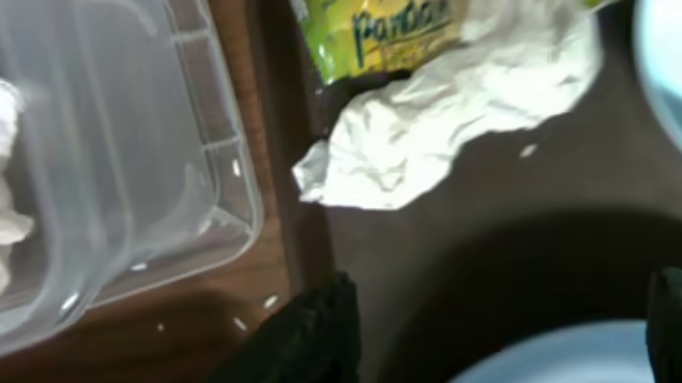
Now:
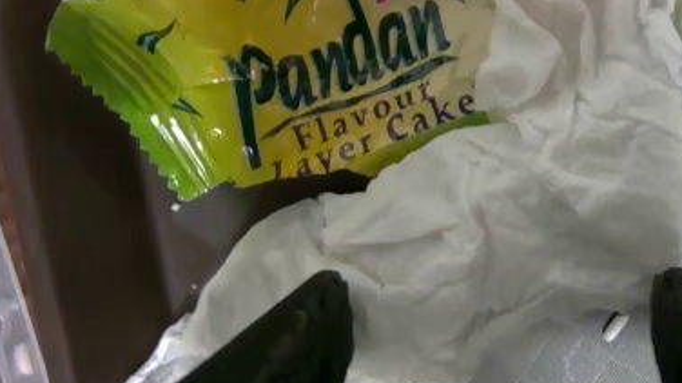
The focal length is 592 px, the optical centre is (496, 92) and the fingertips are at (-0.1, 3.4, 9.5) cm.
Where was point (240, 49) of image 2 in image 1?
[360, 12]
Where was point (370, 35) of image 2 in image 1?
[417, 9]
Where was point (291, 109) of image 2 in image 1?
[378, 42]
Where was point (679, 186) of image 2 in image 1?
[542, 73]
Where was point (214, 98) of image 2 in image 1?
[344, 35]
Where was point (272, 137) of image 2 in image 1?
[370, 54]
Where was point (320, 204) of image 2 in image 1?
[388, 84]
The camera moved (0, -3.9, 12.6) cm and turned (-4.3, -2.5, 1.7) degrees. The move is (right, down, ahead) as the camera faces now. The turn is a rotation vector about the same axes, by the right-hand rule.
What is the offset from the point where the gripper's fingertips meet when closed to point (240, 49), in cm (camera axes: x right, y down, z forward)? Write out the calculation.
Match in image 1: (360, 12)
Lens distortion: small
With the camera's turn undone = (360, 12) rotated by (4.3, 2.5, -1.7) degrees = (382, -29)
Shift in x = 382 − 240 = 142 px
Pixels from centre = 382 − 496 = -114 px
Depth = (focal length × move right − pixels from centre × move ahead) ÷ shift = (592 × 0 − (-114) × 12.6) ÷ 142 = (0 − (-1436.4)) ÷ 142 = 1436.4 ÷ 142 = 10.1 cm
Right of the camera = (x − centre x) × depth ÷ focal length = (240 − 496) × 10.1 ÷ 592 = -4.4 cm
Down from the camera = (y − centre y) × depth ÷ focal length = (49 − 92) × 10.1 ÷ 592 = -0.7 cm
From the fingertips = (right, down, depth) − fingertips = (-4.4, -0.7, 10.1) − (-0.1, 3.4, 9.5) = (-4.3, -4.1, 0.6) cm
If I closed now, would that point be between the fingertips? no
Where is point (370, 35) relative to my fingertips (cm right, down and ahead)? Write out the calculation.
Match in image 1: (417, 9)
Lens distortion: small
With the camera's turn undone = (417, 9) rotated by (4.3, 2.5, -1.7) degrees = (439, -34)
Shift in x = 439 − 370 = 69 px
Pixels from centre = 439 − 496 = -57 px
Depth = (focal length × move right − pixels from centre × move ahead) ÷ shift = (592 × 0 − (-57) × 12.6) ÷ 69 = (0 − (-718.2)) ÷ 69 = 718.2 ÷ 69 = 10.4 cm
Right of the camera = (x − centre x) × depth ÷ focal length = (370 − 496) × 10.4 ÷ 592 = -2.2 cm
Down from the camera = (y − centre y) × depth ÷ focal length = (35 − 92) × 10.4 ÷ 592 = -1.0 cm
From the fingertips = (right, down, depth) − fingertips = (-2.2, -1.0, 10.4) − (-0.1, 3.4, 9.5) = (-2.1, -4.4, 0.9) cm
If I closed now, would that point be between the fingertips? no
